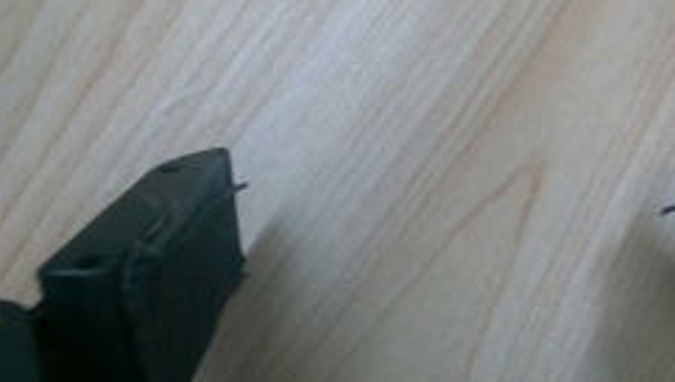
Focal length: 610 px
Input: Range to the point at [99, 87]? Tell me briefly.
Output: Somewhere near 125 millimetres.
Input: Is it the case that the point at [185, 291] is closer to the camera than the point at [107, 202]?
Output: yep
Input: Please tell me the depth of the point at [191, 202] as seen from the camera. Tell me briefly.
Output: Its depth is about 82 millimetres.
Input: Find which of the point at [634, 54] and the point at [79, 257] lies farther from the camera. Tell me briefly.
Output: The point at [634, 54], by depth.
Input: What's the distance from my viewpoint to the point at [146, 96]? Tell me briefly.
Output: Depth: 123 millimetres.
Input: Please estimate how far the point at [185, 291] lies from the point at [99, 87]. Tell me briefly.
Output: 63 millimetres
